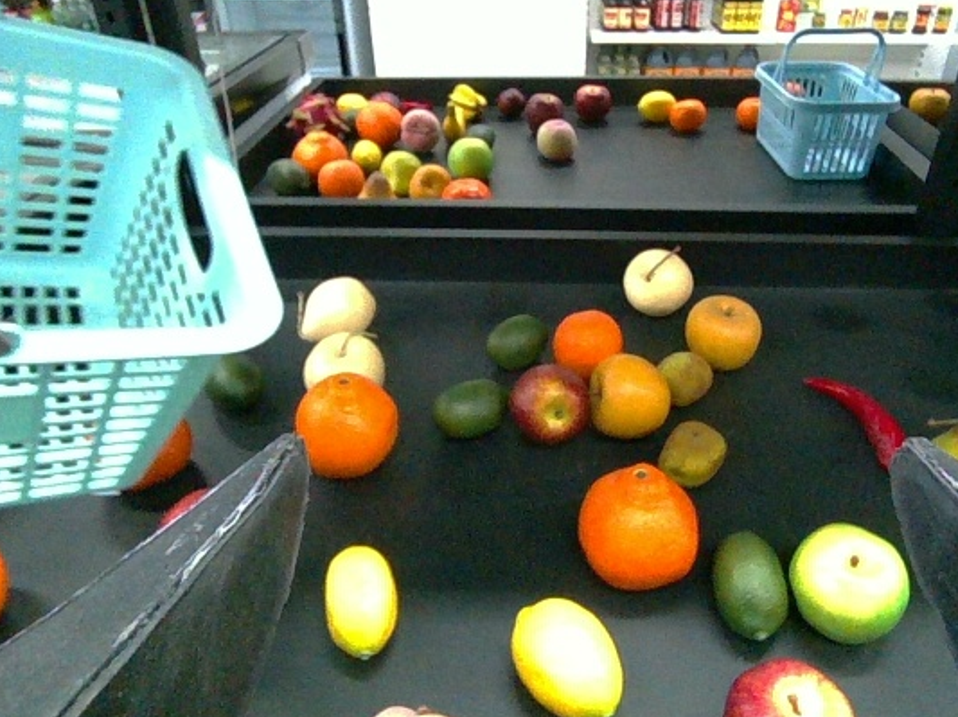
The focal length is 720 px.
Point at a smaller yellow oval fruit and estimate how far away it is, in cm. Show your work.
Pixel: (360, 597)
Edges: (362, 545), (362, 660)
Apparent span = 660 - 545 = 115 px
Actual span ≈ 8.4 cm
Distance = focal length × actual span / apparent span = 720 × 8.4 / 115 = 52.6 cm
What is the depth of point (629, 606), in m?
0.561
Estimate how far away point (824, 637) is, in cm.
53.1
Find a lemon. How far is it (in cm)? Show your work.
Pixel: (570, 658)
Edges: (522, 681), (615, 646)
Apparent span = √((615 - 522)² + (681 - 646)²) = 99 px
Actual span ≈ 6.9 cm
Distance = focal length × actual span / apparent span = 720 × 6.9 / 99 = 50.2 cm
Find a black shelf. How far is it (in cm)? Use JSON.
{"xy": [484, 531], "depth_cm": 62.9}
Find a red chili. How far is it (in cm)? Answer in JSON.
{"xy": [876, 417], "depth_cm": 71.0}
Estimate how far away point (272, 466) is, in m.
0.089
